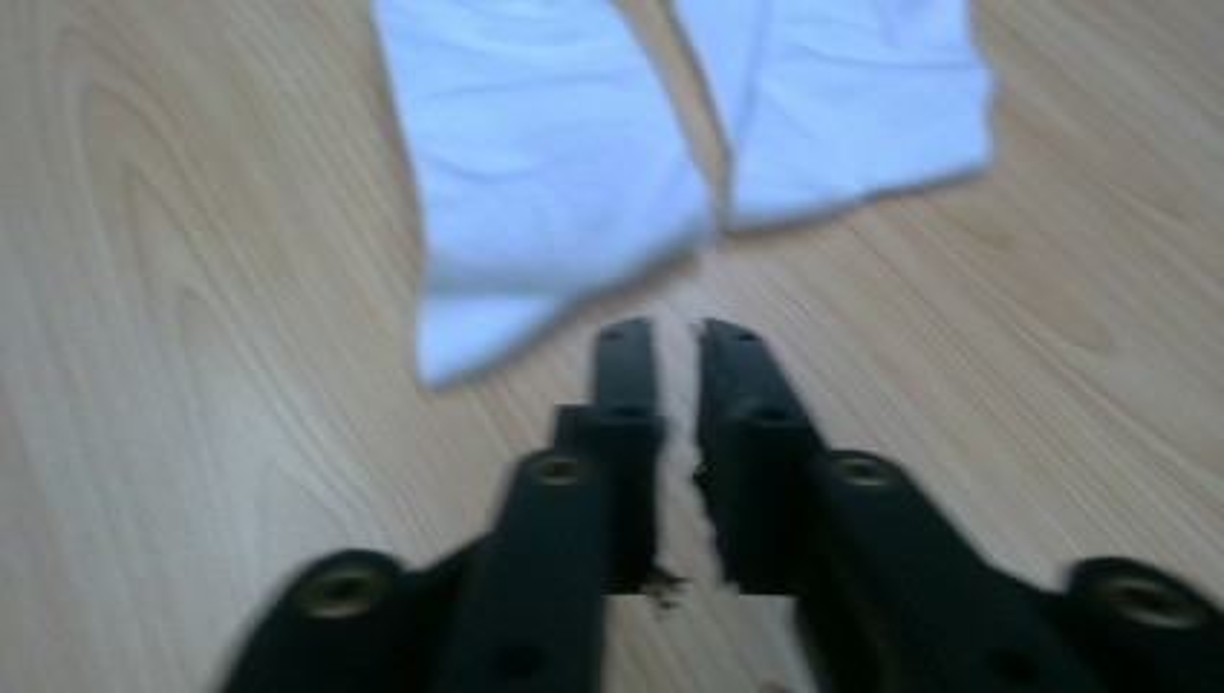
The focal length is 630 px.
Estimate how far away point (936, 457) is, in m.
0.172
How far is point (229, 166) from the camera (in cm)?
19.2
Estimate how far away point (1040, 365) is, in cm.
18.6
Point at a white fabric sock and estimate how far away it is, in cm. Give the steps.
Pixel: (558, 177)
Endpoints: (420, 191), (689, 157)
Size in the image = √((689 − 420)² + (191 − 157)²) = 271 px
True size ≈ 8.2 cm
Depth = focal length × true size / size in the image = 630 × 8.2 / 271 = 19.1 cm
